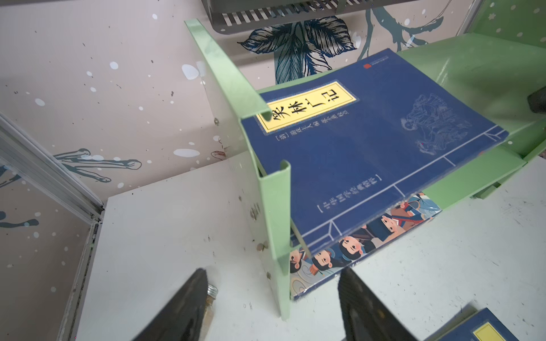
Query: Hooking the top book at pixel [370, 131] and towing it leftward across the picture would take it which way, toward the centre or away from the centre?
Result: toward the centre
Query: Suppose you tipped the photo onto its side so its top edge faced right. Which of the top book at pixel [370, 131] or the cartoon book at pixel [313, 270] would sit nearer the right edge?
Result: the top book
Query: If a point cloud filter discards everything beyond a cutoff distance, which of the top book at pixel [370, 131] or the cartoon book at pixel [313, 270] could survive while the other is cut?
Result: the top book
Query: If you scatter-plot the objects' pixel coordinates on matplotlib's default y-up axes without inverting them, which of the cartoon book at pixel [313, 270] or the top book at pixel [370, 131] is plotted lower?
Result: the top book
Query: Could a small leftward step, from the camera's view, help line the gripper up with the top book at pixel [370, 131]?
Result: no
